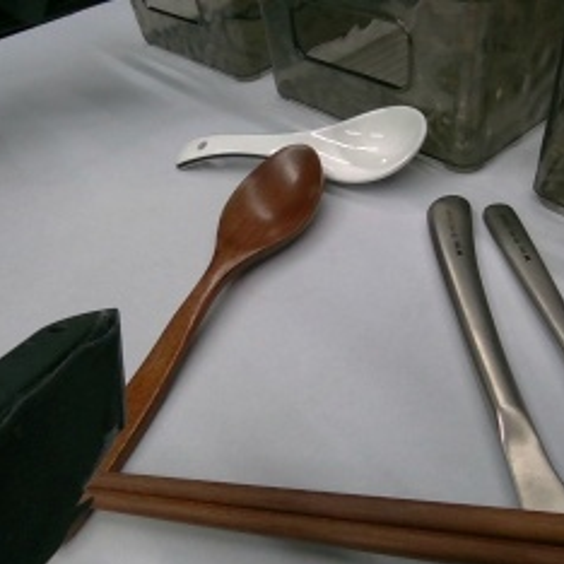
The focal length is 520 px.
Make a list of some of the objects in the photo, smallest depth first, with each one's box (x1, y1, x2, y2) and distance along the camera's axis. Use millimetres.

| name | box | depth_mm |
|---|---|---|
| brown wooden spoon | [99, 145, 323, 472] | 220 |
| white ceramic spoon | [176, 106, 427, 183] | 239 |
| translucent gray plastic bin | [130, 0, 270, 80] | 327 |

